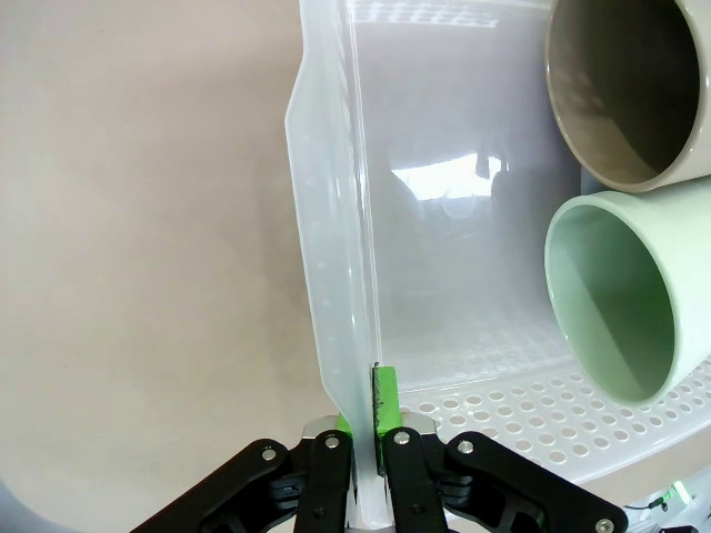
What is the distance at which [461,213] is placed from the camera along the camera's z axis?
18.6 cm

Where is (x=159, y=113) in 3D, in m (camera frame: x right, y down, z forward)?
(-0.083, -0.072, 0.156)

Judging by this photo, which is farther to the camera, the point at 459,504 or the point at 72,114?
the point at 72,114

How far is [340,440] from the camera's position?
9.8 cm

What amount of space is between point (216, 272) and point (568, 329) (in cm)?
16.8

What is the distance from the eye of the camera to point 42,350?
18.4 centimetres

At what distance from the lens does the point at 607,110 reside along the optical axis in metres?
0.16

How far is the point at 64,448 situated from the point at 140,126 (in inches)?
8.45

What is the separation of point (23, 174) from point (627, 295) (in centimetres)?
30.5

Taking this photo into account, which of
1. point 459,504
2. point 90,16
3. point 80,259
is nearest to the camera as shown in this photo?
point 459,504

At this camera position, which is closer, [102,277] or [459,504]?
[459,504]

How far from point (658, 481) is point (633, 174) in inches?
16.40

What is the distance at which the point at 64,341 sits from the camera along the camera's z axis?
18.4 cm

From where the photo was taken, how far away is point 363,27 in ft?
0.50

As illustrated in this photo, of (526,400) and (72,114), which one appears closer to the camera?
(72,114)

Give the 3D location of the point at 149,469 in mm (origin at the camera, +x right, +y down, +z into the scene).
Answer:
(-128, 126, 218)

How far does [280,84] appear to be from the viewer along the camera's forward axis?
0.521 feet

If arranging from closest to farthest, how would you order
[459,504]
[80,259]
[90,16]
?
[459,504], [90,16], [80,259]

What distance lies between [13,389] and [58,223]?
4.96 inches

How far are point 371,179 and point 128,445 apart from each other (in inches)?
8.39

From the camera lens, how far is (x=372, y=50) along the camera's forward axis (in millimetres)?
157

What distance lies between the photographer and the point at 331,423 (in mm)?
110

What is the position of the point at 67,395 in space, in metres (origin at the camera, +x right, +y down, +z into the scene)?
(-0.170, 0.073, 0.195)
